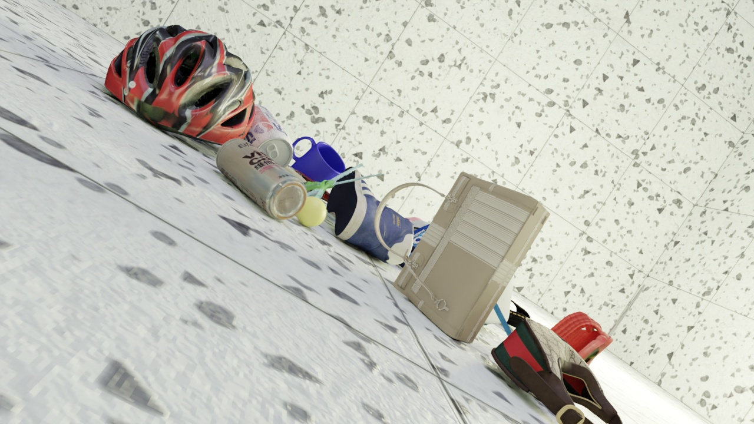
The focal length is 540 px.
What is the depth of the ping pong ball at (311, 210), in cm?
70.5
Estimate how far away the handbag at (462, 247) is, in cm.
66.3
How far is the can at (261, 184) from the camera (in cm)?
65.7
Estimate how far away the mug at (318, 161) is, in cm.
106.7
